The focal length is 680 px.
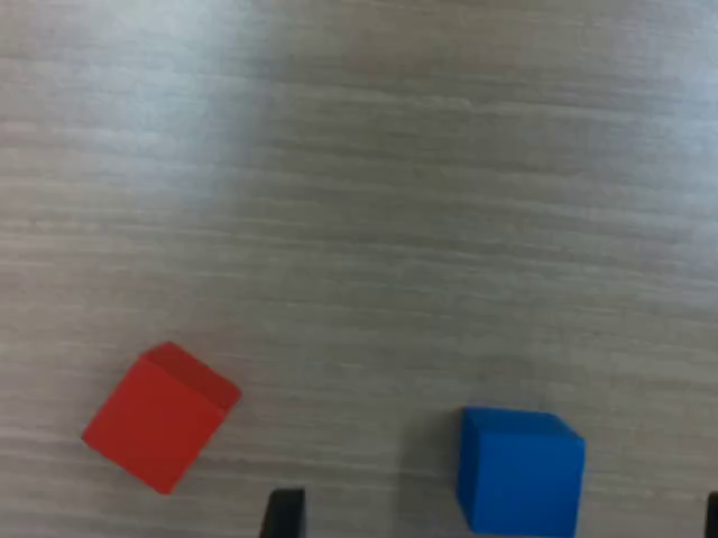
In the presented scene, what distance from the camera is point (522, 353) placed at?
19.2 cm

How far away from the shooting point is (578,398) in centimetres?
19.3

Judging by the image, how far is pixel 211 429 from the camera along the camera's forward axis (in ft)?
0.548

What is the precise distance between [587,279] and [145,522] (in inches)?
5.56

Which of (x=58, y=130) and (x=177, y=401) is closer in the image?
(x=177, y=401)

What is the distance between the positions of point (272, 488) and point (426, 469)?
0.144 ft

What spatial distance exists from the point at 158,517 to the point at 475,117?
0.467 feet

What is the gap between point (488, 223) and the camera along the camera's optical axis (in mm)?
190

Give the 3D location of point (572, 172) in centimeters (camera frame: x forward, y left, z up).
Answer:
(18.9, -5.9, 2.7)

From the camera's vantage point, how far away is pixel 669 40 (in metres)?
0.187

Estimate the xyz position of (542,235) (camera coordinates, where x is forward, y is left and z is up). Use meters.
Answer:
(0.190, -0.051, 0.010)

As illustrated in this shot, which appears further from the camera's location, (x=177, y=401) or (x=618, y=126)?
(x=618, y=126)

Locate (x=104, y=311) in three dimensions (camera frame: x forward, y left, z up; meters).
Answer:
(0.191, 0.070, -0.011)

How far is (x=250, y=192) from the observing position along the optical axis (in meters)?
0.189

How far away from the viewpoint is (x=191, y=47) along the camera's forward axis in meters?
0.187

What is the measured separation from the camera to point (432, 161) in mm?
189

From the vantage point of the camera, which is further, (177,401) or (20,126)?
(20,126)

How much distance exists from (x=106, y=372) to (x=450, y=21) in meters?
0.135

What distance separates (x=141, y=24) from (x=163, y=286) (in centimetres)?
7.1

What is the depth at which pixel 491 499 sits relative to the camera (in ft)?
0.553

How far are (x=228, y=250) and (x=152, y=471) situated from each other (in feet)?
0.199
